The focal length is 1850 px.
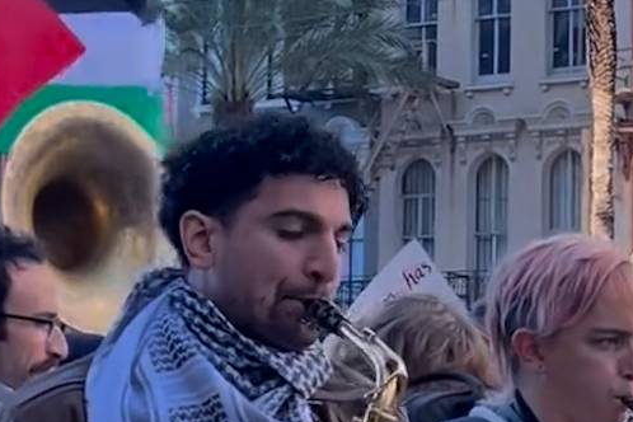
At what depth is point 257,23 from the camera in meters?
27.2

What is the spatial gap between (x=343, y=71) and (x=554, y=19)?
4115mm

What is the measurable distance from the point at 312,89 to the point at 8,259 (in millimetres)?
24351

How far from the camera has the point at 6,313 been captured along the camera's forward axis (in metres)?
5.11

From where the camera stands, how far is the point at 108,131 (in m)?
6.69

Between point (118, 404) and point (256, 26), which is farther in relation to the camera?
point (256, 26)

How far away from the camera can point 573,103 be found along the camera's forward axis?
1178 inches

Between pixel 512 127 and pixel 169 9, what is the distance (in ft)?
21.3

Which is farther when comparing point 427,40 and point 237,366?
point 427,40

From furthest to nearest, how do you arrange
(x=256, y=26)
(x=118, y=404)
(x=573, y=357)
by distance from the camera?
(x=256, y=26) → (x=573, y=357) → (x=118, y=404)

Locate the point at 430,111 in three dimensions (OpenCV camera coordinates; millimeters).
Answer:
(1929, -1691, 31314)

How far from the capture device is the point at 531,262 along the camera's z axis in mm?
4243

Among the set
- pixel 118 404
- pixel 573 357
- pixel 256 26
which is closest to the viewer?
pixel 118 404

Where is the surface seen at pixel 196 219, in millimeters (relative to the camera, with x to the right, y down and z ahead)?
(-221, 15, 3415)

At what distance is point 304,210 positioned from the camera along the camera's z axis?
3355 mm

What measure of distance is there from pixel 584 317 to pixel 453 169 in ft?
89.3

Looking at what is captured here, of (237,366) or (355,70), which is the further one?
(355,70)

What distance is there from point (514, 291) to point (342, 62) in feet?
78.4

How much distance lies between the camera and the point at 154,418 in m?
3.11

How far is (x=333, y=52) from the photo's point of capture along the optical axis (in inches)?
1086

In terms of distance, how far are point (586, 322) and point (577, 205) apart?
26.2 meters

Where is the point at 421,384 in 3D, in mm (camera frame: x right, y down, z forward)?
(289, 477, 5098)

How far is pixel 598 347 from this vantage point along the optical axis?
4.08 meters
